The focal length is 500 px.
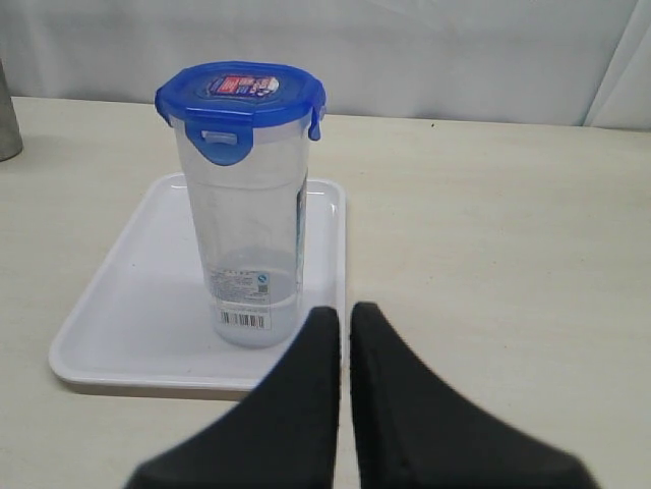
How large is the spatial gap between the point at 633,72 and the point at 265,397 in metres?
0.71

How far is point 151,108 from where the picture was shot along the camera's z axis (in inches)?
27.25

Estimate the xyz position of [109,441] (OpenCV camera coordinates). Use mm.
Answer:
(-126, 126, 296)

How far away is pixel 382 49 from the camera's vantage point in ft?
2.07

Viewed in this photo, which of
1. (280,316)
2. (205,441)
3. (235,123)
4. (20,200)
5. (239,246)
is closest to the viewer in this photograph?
(205,441)

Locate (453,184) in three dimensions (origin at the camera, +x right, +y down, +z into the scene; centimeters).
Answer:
(14.1, -4.5, 55.0)

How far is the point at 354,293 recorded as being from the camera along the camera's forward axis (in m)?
0.40

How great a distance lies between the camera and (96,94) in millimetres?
696

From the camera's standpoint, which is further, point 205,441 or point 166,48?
point 166,48

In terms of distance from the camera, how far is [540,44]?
0.61 meters

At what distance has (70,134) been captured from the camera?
0.62 metres

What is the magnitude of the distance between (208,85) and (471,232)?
12.16 inches

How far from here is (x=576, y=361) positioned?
0.36 metres

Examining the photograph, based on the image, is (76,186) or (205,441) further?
(76,186)

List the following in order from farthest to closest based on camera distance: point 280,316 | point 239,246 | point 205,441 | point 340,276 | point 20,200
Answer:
1. point 20,200
2. point 340,276
3. point 280,316
4. point 239,246
5. point 205,441

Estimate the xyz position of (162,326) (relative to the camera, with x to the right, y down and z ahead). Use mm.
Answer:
(-119, 74, 370)

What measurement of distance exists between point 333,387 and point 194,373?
11.02 inches

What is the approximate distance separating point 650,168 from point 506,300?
13.34 inches

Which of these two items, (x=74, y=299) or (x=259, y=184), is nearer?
(x=259, y=184)

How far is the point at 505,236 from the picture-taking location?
47.5 cm

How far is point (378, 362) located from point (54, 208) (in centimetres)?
48.8

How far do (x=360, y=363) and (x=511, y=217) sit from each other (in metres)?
0.45

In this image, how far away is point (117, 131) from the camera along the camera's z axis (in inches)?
24.85
